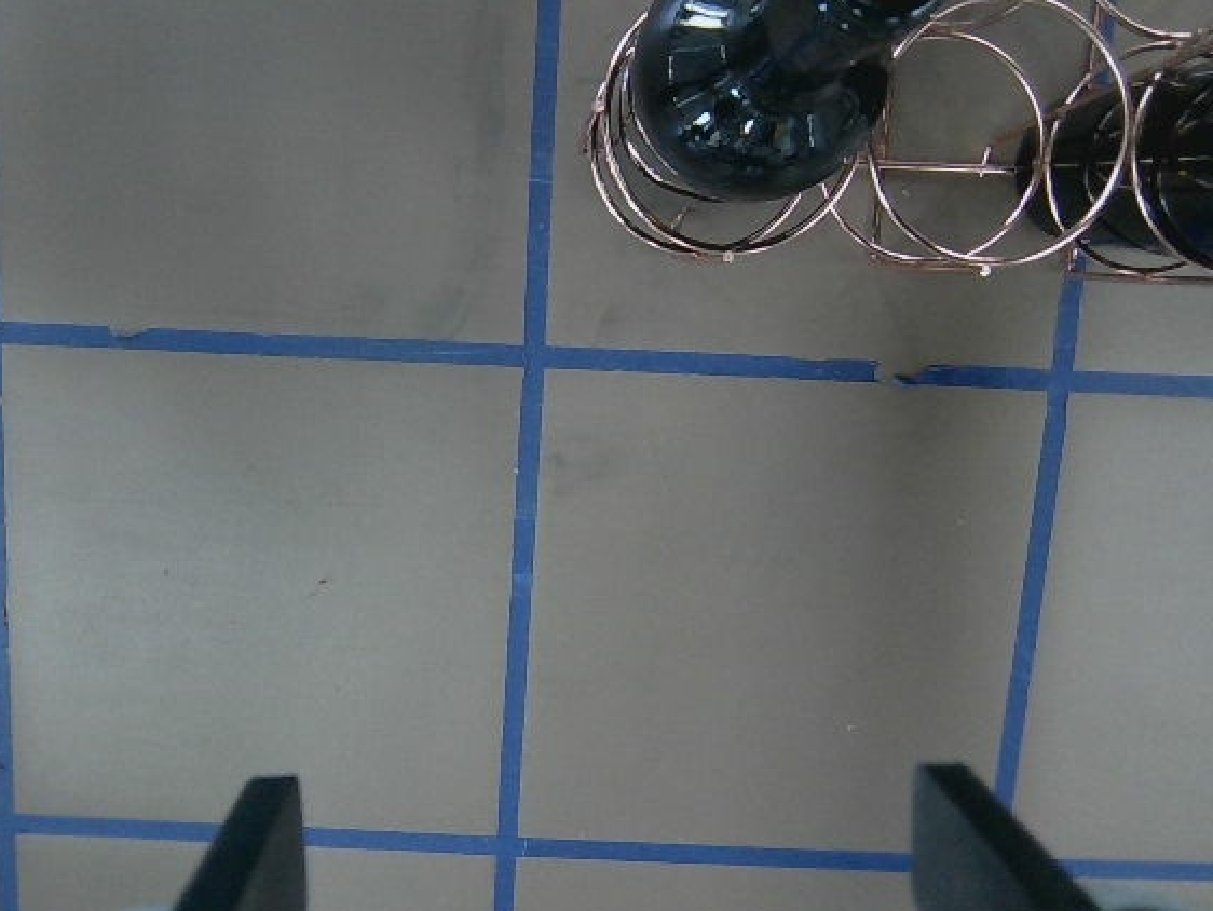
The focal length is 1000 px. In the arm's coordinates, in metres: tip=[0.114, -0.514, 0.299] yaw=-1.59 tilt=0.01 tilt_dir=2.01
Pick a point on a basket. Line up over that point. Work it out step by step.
Basket: at (957, 206)
Spot straight below the gripper: (563, 486)
Offset right in the picture ≈ 0.174 m
Offset up in the picture ≈ 0.123 m
Picture right, in the arm's axes = (cos(yaw), sin(yaw)) = (cos(-1.59), sin(-1.59)) = (-0.019, -1.000)
Picture up, in the arm's axes = (-sin(yaw), cos(yaw)) = (1.000, -0.019)
Move = offset right * picture right + offset up * picture up = 0.174 * (-0.019, -1.000) + 0.123 * (1.000, -0.019) = (0.120, -0.176) m
Goal = tip + move = (0.114, -0.514) + (0.120, -0.176) = (0.234, -0.690) m
Distance to move = sqrt(0.120^2 + (-0.176)^2) = 0.213 m
Lined up before moving (within 0.02 m)? 0.213 >= 0.02, so no
